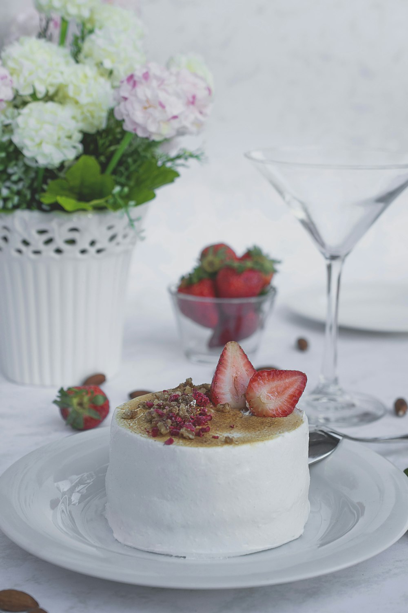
What's the camera's distance to the strawberry slice located at (x=231, y=377)?
A: 0.320 m B: 0.581 m C: 0.176 m
-> B
Would a ruler show the white cake located at (x=207, y=483) as wider than 0.16 m?
A: No B: Yes
-> A
Does a 0.2 m opening suffice to grasp the glass bowl of strawberries located at (x=224, y=301) across its width?
A: Yes B: No
-> A
How wide does the hand have to open to take the pink hydrangea flower located at (x=162, y=102)?
A: 0.055 m B: 0.092 m
-> A
Measure the martini glass stem located at (x=332, y=325) for me, longest side.
A: 0.056 m B: 0.228 m C: 0.143 m D: 0.089 m
-> D
0.019 m wide hole, the martini glass stem located at (x=332, y=325) pass or not
A: Yes B: No
-> A
